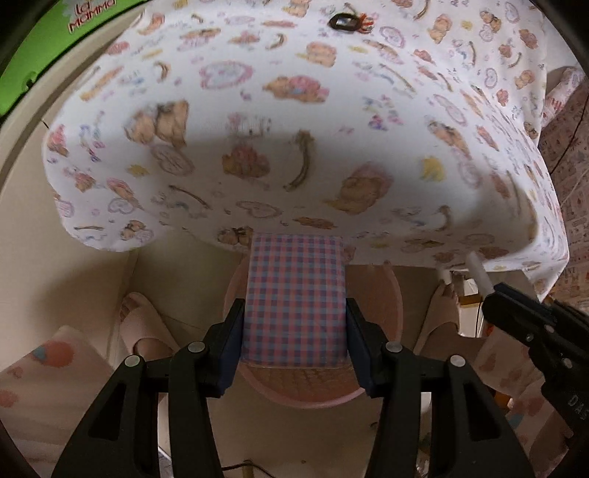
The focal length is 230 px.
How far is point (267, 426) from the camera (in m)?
0.393
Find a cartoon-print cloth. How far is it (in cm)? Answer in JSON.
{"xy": [224, 120], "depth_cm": 8.4}
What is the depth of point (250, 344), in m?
0.096
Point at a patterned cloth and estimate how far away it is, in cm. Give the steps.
Pixel: (295, 299)
Edge pixels: (246, 299), (345, 302)
Apparent size = √((345 - 246)² + (302 - 299)²) = 99 px
Physical size ≈ 4.8 cm
Distance = focal length × physical size / apparent size = 230 × 4.8 / 99 = 11.2 cm
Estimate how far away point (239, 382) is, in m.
0.419
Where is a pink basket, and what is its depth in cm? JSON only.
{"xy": [373, 286], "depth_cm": 33.3}
